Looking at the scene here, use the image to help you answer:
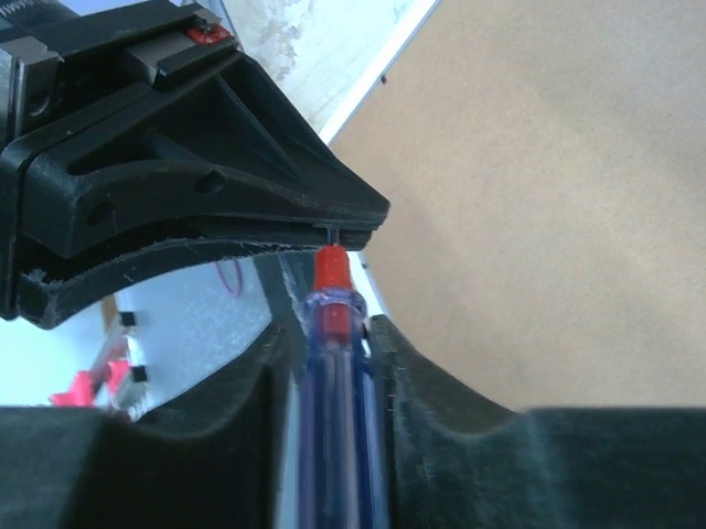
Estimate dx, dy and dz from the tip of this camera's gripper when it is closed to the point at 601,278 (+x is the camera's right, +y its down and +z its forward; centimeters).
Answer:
(14.3, -1.0, 11.6)

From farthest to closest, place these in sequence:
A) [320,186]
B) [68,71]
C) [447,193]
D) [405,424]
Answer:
[447,193]
[320,186]
[68,71]
[405,424]

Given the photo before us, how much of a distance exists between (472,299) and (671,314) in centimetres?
11.6

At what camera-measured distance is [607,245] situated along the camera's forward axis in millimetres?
263

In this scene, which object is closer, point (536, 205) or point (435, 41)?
point (536, 205)

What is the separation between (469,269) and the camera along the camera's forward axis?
329 millimetres

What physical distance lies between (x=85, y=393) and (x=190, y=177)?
1.018 meters

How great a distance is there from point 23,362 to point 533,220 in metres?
1.682

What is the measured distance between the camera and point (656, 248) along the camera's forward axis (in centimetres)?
24.6

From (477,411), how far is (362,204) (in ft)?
0.400

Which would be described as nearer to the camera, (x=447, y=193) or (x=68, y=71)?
(x=68, y=71)

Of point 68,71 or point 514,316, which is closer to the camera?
point 68,71

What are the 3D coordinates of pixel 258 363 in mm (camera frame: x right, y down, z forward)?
(-20, 21, 99)

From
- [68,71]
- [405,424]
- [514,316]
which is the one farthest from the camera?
[514,316]

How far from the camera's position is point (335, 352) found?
12.9cm

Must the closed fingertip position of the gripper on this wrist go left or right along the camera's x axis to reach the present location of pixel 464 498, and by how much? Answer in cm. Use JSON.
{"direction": "right", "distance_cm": 1.9}

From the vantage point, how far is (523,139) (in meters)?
0.301

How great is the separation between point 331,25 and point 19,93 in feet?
1.337

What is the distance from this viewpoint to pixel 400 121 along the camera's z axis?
37.9 centimetres

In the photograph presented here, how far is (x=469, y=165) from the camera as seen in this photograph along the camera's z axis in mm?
330

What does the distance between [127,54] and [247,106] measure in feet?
0.171

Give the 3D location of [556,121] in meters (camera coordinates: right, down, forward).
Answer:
(0.119, -0.084, 0.285)

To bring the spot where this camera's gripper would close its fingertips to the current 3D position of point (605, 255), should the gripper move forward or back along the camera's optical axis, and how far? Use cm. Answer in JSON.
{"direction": "forward", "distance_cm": 11.5}

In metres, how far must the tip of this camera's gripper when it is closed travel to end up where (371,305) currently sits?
0.253

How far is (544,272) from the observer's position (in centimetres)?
28.9

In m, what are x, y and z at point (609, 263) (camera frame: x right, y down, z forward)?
(0.139, 0.000, 0.263)

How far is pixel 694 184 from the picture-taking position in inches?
9.23
